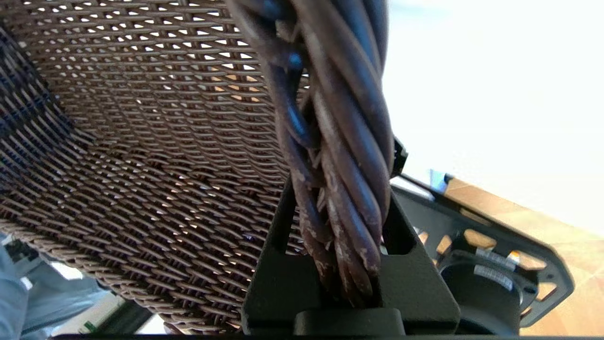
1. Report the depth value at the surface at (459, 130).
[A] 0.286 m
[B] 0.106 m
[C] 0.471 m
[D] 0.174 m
[A] 0.286 m
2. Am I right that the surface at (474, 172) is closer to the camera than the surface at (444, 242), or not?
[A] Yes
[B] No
[A] Yes
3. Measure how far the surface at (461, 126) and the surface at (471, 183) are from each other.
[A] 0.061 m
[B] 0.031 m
[A] 0.061 m
